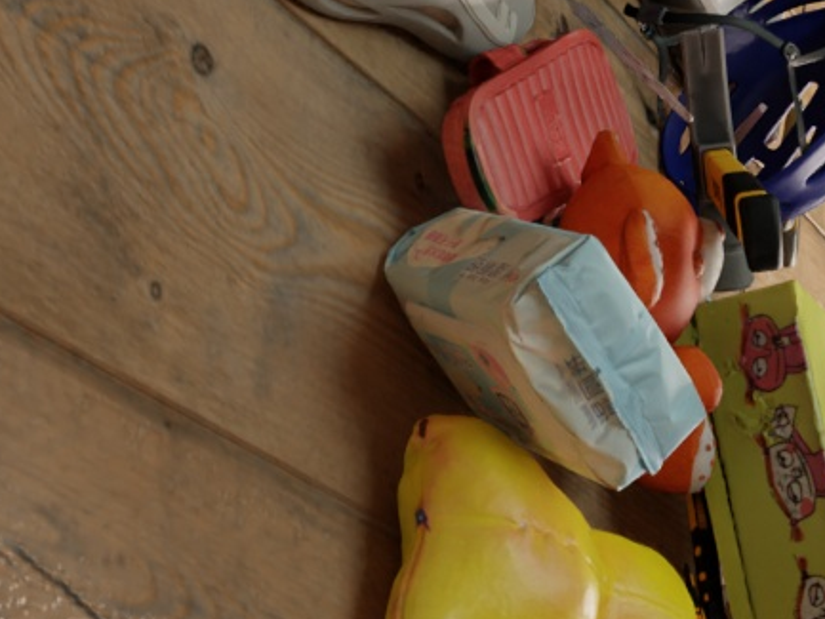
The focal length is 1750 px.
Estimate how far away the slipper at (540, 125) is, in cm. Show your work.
Edges: (441, 135), (635, 135)
True span across the line of sight: about 11.0 cm
Span in the image = 635 - 441 = 194 px
Depth = focal length * true span / span in the image = 1750 * 11.0 / 194 = 99.2 cm
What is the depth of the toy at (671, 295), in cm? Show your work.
Edges: (597, 134), (708, 479)
True span across the line of sight: about 19.5 cm
Span in the image = sqrt((708 - 597)^2 + (479 - 134)^2) = 362 px
Depth = focal length * true span / span in the image = 1750 * 19.5 / 362 = 94.3 cm
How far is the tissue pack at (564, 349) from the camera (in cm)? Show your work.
Edges: (453, 209), (643, 476)
True span across the line of sight: about 15.7 cm
Span in the image = sqrt((643 - 453)^2 + (476 - 209)^2) = 328 px
Depth = focal length * true span / span in the image = 1750 * 15.7 / 328 = 83.8 cm
